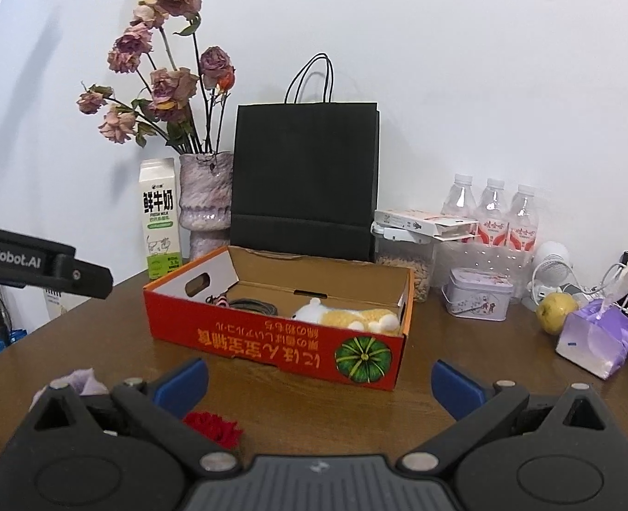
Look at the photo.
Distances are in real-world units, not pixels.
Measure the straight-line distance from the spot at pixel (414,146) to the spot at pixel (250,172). 30.6 centimeters
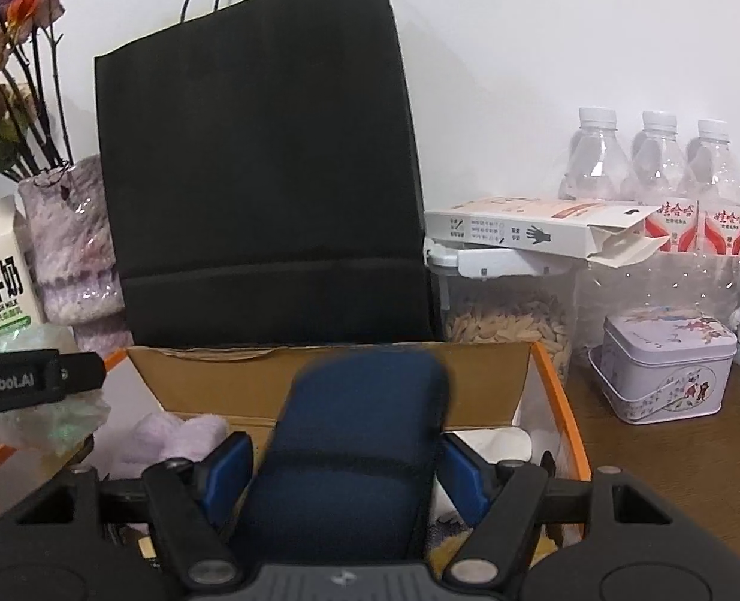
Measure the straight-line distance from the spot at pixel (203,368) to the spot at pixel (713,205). 45.9 centimeters
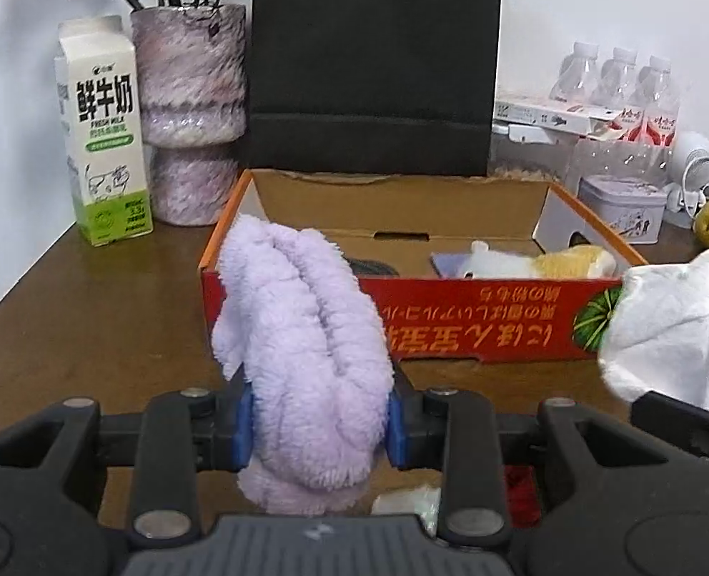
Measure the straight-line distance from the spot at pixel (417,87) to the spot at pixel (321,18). 11.9 centimeters
